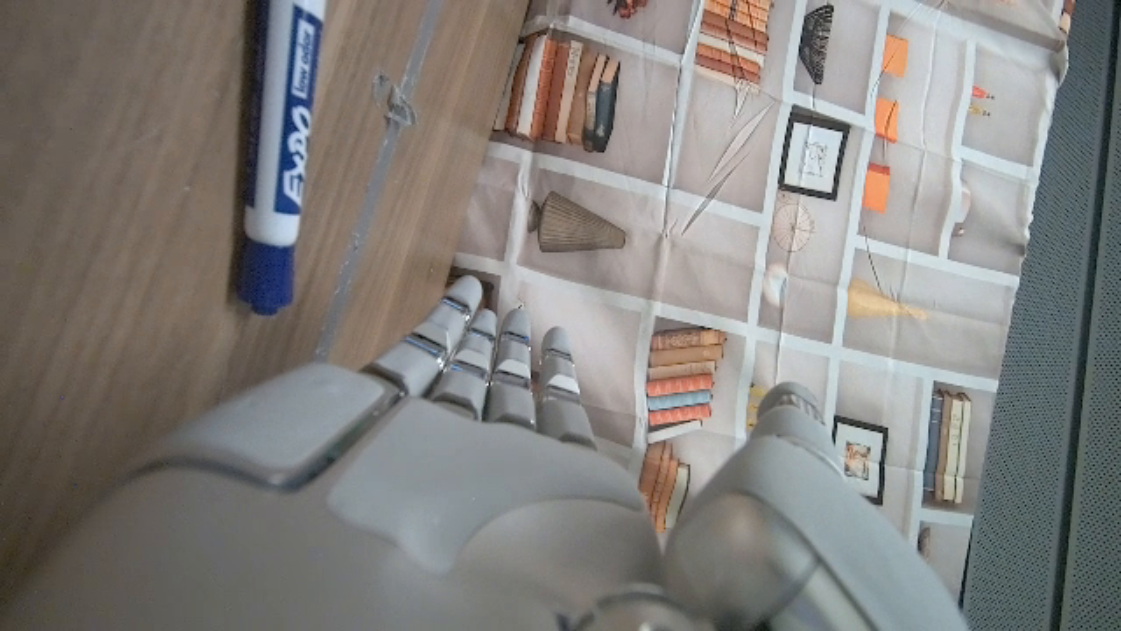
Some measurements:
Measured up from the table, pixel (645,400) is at thirty centimetres.
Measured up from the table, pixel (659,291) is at twenty-eight centimetres.
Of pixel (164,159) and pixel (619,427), pixel (619,427) is higher.
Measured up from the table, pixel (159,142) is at zero centimetres.
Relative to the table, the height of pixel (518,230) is seven centimetres.
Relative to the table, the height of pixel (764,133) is thirty-seven centimetres.
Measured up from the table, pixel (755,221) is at thirty-nine centimetres.
